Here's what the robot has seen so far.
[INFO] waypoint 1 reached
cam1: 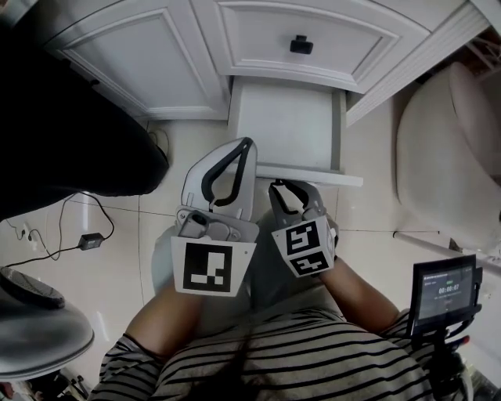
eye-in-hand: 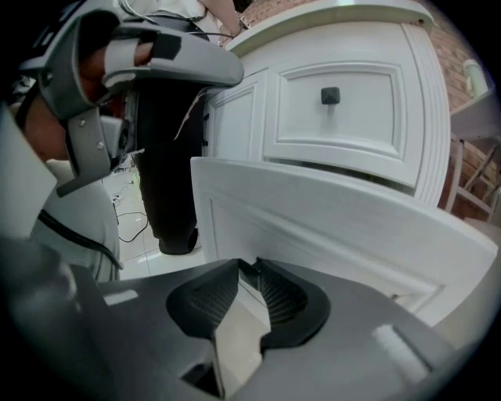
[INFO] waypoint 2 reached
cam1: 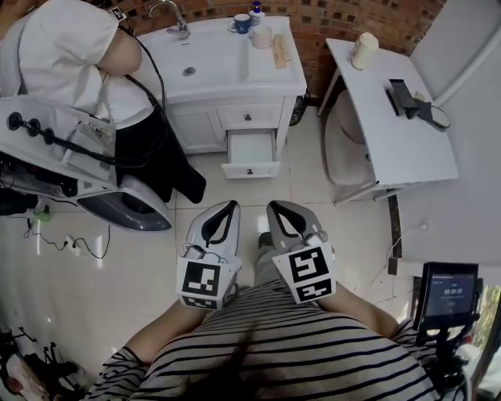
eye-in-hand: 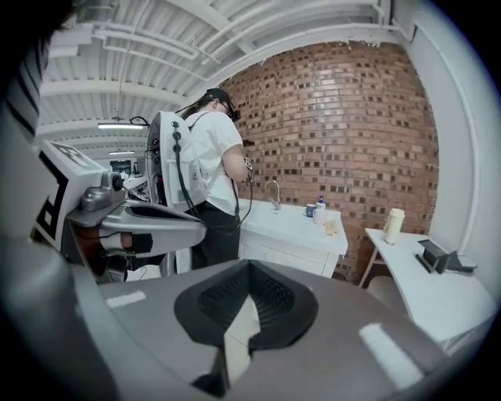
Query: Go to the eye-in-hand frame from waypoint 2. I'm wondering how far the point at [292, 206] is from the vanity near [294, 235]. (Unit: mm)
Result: About 483 mm.
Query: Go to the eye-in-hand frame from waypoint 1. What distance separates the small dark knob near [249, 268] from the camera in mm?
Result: Roughly 102 mm.
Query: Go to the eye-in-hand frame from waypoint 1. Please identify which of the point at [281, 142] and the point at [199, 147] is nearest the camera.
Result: That's the point at [281, 142].
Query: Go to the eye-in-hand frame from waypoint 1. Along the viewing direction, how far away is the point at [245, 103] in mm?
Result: Close to 255 mm.
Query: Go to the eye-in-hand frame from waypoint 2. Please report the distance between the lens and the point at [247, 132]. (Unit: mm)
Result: The point at [247, 132] sits about 1120 mm away.
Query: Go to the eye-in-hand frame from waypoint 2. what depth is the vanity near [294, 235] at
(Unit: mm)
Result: Its depth is about 520 mm.
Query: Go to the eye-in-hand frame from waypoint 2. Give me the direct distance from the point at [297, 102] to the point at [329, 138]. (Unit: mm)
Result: Around 406 mm, point to point.
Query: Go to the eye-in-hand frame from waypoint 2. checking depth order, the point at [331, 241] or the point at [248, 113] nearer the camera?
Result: Should be the point at [331, 241].
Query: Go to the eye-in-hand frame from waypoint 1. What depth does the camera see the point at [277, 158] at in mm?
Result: About 238 mm from the camera.
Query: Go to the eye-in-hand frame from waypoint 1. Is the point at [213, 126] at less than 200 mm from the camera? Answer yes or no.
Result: no
